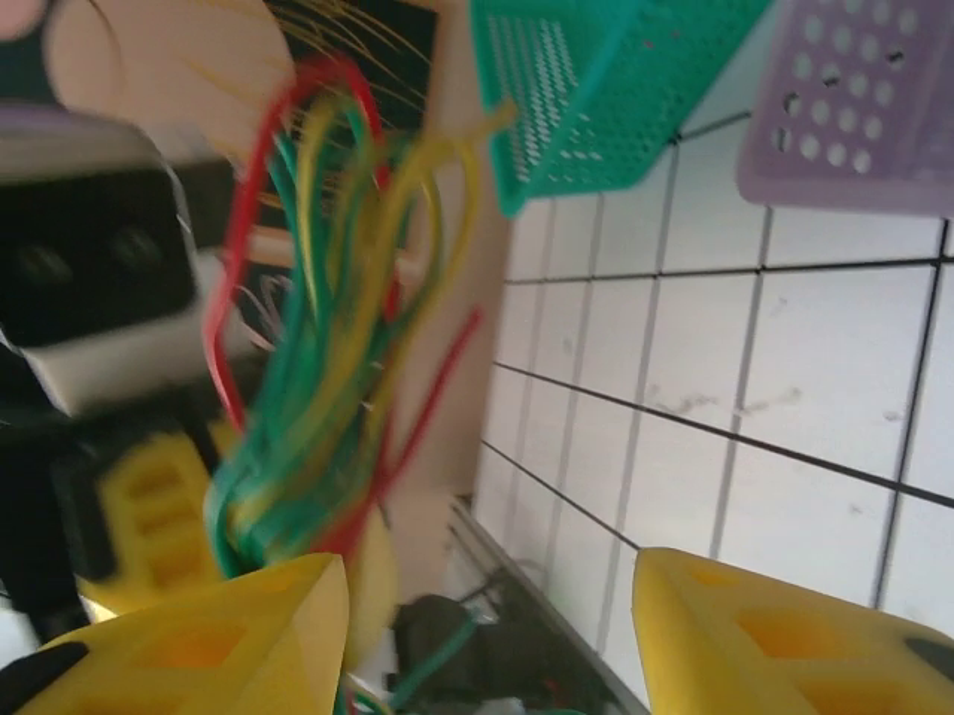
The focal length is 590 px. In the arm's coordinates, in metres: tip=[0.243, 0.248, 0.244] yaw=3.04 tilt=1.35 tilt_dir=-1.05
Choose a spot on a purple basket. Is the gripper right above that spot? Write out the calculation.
Purple basket: pixel (853, 122)
Where the gripper would land: right of the picture
Offset right in the picture ≈ -0.025 m
Offset up in the picture ≈ 0.198 m
Picture right, in the arm's axes = (cos(yaw), sin(yaw)) = (cos(3.04), sin(3.04)) = (-0.995, 0.101)
Picture up, in the arm's axes = (-sin(yaw), cos(yaw)) = (-0.101, -0.995)
Move = offset right * picture right + offset up * picture up = -0.025 * (-0.995, 0.101) + 0.198 * (-0.101, -0.995) = (0.005, -0.200) m
New position = tip + move = (0.243, 0.248) + (0.005, -0.200) = (0.248, 0.048) m
Length of the move = sqrt(0.005^2 + (-0.200)^2) = 0.200 m
Lined up (within 0.02 m)? 0.200 >= 0.02, so no
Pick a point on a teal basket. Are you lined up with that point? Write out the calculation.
Teal basket: pixel (604, 78)
Where the gripper would land: right of the picture
Offset right in the picture ≈ -0.104 m
Offset up in the picture ≈ 0.295 m
Picture right, in the arm's axes = (cos(yaw), sin(yaw)) = (cos(3.04), sin(3.04)) = (-0.995, 0.101)
Picture up, in the arm's axes = (-sin(yaw), cos(yaw)) = (-0.101, -0.995)
Move = offset right * picture right + offset up * picture up = -0.104 * (-0.995, 0.101) + 0.295 * (-0.101, -0.995) = (0.074, -0.304) m
New position = tip + move = (0.243, 0.248) + (0.074, -0.304) = (0.317, -0.056) m
Length of the move = sqrt(0.074^2 + (-0.304)^2) = 0.313 m
Lined up (within 0.02 m)? 0.313 >= 0.02, so no
